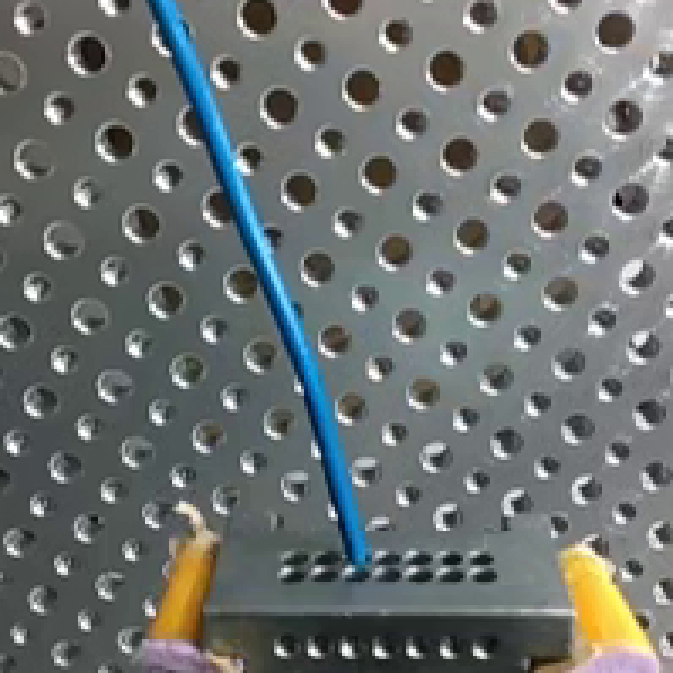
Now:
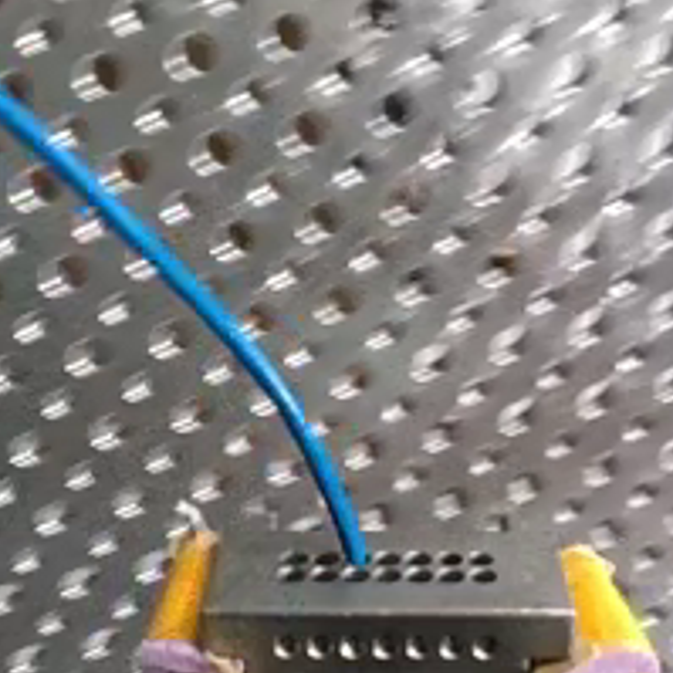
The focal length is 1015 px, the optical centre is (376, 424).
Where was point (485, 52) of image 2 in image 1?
out of view
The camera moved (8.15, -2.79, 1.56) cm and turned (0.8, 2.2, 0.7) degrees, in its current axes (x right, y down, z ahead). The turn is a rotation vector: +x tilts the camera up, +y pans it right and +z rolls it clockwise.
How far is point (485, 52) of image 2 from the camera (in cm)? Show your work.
Same point in image 1: out of view, so can't triangulate
Depth ≈ 21.2 cm
